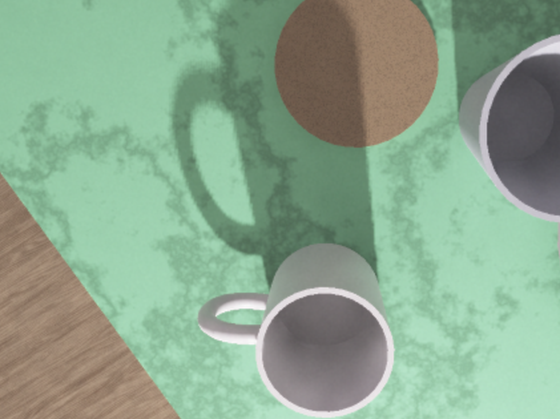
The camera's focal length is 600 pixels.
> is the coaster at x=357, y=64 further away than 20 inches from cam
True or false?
False.
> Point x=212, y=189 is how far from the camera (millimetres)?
Roughly 374 millimetres.
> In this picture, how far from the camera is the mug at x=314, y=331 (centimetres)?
Roughly 38.4 centimetres.
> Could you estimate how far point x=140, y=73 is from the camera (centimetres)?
Roughly 36.3 centimetres.
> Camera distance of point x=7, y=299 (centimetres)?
Roughly 141.4 centimetres.
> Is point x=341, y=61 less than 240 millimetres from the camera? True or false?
False.
